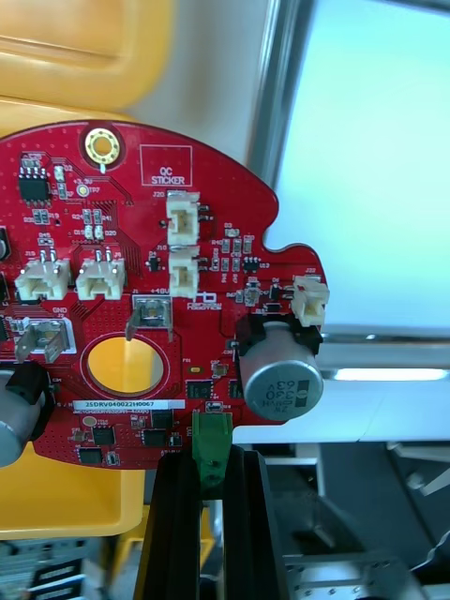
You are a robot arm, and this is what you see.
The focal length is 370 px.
Between the red circuit board near 141,281 and the spot at pixel 61,58, the one that lies farther from the camera is the spot at pixel 61,58.
Comparing the spot at pixel 401,438 with the spot at pixel 93,308, the object at greater depth is the spot at pixel 401,438.
The estimated distance from the spot at pixel 401,438 to the red circuit board near 141,281 is 0.402 meters.
Relative to the camera, the spot at pixel 141,397 sits at a depth of 0.105 meters.
